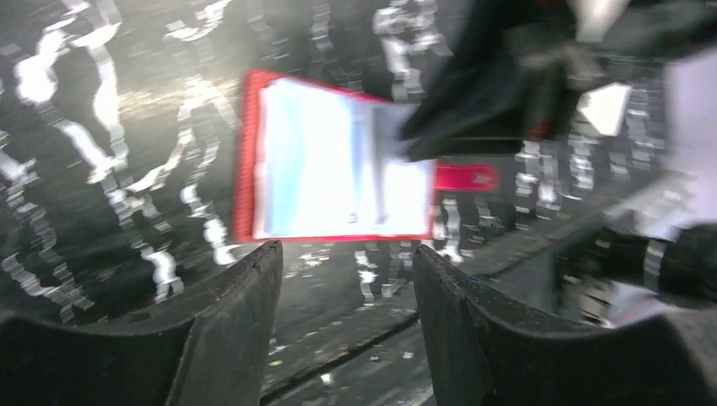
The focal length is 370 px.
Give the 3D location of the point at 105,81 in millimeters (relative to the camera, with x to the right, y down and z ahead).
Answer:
(-125, -63, 183)

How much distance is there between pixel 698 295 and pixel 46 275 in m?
0.533

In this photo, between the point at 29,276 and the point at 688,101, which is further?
the point at 688,101

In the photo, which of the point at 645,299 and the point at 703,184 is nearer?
the point at 645,299

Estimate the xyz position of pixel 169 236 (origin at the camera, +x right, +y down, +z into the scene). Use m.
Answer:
(-0.103, 0.017, 0.204)

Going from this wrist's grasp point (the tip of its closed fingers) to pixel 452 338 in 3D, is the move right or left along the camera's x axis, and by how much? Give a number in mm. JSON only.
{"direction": "right", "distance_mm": 28}

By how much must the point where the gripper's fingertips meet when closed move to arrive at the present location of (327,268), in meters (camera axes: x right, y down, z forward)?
(-0.015, 0.026, 0.110)

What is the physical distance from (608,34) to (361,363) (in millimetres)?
260

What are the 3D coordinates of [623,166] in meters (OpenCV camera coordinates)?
(0.367, -0.054, 0.488)

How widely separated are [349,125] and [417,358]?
0.677 feet

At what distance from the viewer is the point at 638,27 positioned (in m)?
0.168

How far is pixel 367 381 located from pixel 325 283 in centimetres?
9.5

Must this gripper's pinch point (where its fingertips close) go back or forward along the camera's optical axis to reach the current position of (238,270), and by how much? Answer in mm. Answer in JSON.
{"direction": "back", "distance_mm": 41}

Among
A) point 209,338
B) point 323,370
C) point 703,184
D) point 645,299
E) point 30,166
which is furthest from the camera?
point 703,184

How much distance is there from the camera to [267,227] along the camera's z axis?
9.12 inches

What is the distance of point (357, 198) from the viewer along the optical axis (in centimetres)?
26.1

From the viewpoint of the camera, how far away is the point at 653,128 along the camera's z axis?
527 millimetres

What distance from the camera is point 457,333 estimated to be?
0.088 m

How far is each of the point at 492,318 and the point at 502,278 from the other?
329mm

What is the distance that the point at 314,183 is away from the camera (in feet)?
0.801

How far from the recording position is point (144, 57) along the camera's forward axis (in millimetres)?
191

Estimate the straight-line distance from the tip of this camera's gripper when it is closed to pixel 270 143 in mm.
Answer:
108

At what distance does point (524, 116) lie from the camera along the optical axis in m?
0.196

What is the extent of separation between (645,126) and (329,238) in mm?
522

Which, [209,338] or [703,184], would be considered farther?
[703,184]

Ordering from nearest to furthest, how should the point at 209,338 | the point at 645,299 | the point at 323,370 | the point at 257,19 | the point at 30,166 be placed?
the point at 209,338
the point at 30,166
the point at 257,19
the point at 323,370
the point at 645,299

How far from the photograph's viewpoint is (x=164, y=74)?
0.197 meters
